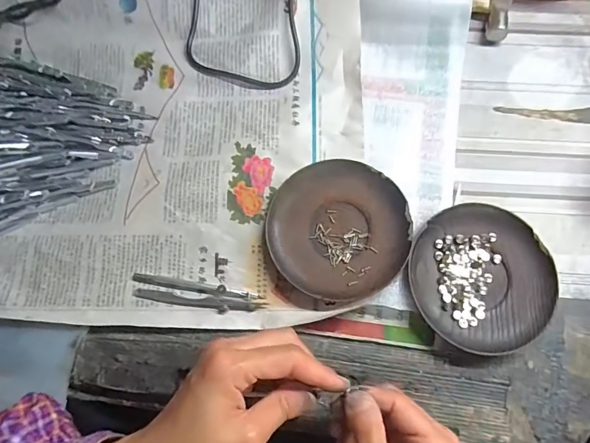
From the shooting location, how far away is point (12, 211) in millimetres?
350

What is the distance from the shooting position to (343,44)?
1.243 feet

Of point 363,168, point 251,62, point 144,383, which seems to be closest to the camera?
point 144,383

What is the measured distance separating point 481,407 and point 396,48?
325 millimetres

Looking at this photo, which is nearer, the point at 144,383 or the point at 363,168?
the point at 144,383

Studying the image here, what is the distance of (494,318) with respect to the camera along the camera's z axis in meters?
0.326

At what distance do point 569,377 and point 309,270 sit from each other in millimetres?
219

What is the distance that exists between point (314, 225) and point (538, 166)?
209 mm

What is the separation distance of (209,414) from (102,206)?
0.705ft

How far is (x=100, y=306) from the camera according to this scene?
0.334m

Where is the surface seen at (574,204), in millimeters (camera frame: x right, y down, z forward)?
(245, -15, 357)

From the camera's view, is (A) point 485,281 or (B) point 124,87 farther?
(B) point 124,87

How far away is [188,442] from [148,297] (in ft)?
0.476

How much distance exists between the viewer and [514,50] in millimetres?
395

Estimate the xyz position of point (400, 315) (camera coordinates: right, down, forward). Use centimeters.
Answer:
(8.7, 7.7, 33.5)

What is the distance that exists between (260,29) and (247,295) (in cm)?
24.9

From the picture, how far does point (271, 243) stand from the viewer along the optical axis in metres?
0.336

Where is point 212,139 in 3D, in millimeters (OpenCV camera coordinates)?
(-76, -75, 373)

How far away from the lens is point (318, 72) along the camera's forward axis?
0.382 m

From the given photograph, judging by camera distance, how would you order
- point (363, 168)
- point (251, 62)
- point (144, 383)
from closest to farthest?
point (144, 383) < point (363, 168) < point (251, 62)

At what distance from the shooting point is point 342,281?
0.330m

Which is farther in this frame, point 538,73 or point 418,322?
point 538,73

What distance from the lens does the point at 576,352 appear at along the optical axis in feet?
1.066
